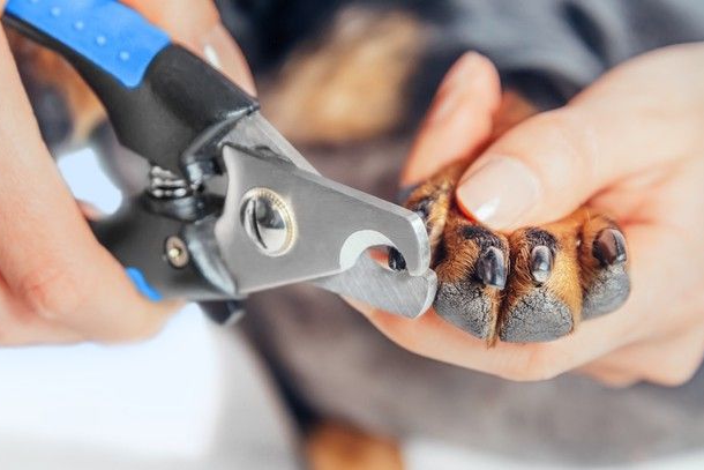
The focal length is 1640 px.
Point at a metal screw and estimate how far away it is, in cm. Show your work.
Position in the image: (268, 222)
Opposite edges: (252, 189), (283, 253)
Size in the image = √((283 - 252)² + (253 - 189)²) = 71 px
Real size ≈ 1.2 cm
Depth = focal length × real size / size in the image = 1640 × 1.2 / 71 = 27.7 cm
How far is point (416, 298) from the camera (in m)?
0.26
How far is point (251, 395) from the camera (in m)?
0.41
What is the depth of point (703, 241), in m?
0.32
